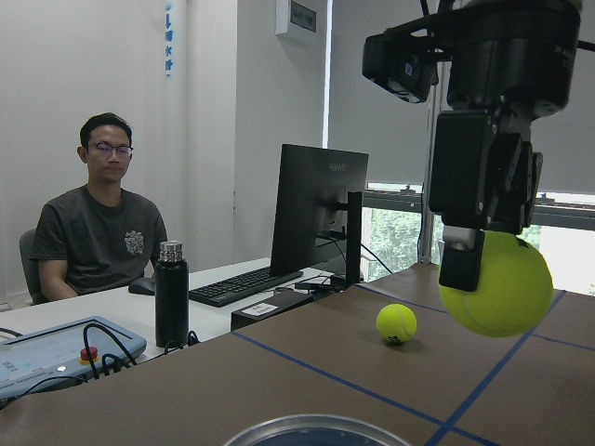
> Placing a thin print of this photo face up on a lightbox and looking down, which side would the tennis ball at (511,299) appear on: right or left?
Right
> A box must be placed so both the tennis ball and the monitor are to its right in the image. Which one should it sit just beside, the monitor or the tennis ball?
The monitor
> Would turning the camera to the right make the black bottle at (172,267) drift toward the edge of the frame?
Yes
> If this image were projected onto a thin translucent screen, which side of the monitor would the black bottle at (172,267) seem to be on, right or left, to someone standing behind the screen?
Right
